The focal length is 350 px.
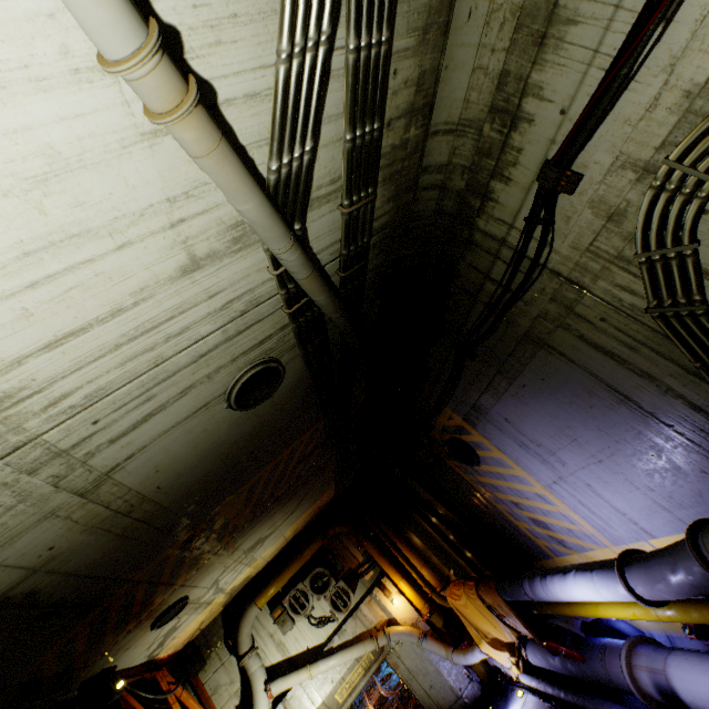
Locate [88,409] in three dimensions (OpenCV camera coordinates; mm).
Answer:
(-2189, 450, 2912)

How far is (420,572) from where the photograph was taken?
11633 millimetres

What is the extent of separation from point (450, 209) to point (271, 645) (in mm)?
13617

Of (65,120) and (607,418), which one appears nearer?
(65,120)

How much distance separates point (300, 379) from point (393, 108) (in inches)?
140

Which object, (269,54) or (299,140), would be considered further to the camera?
(299,140)

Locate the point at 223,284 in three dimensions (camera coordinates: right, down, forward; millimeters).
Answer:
(-1154, -618, 3115)

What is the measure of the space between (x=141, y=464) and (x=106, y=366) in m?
1.60

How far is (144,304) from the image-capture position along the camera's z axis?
268 centimetres

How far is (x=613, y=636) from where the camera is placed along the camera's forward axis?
24.1ft

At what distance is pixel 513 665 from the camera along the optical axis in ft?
29.5

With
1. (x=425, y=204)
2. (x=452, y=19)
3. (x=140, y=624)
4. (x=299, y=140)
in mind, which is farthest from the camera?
(x=140, y=624)

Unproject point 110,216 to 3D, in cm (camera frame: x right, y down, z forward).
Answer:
(-148, -84, 215)

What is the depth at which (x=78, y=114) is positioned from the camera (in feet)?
5.80

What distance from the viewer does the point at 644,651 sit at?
5699mm

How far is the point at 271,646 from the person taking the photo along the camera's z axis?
37.2 feet

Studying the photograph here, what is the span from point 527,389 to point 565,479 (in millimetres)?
1903

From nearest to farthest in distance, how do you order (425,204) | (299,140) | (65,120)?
(65,120) → (299,140) → (425,204)

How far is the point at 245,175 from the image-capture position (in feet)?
7.63

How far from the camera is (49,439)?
111 inches

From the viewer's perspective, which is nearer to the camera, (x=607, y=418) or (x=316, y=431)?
(x=607, y=418)

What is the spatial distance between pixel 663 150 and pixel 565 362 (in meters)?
2.57

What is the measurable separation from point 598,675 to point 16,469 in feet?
31.0
